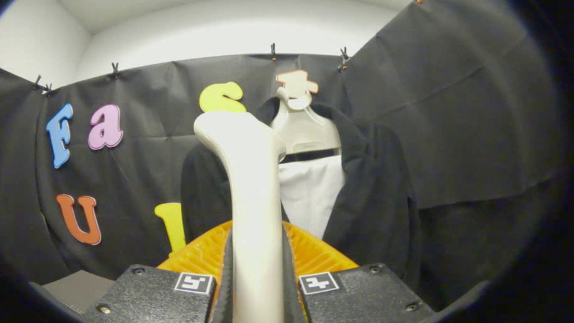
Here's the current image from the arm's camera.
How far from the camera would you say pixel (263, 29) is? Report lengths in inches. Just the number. 36.5
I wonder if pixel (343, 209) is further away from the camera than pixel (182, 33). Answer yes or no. no
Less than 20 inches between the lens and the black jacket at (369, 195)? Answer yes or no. yes
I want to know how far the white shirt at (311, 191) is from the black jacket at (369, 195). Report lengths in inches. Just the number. 3.7
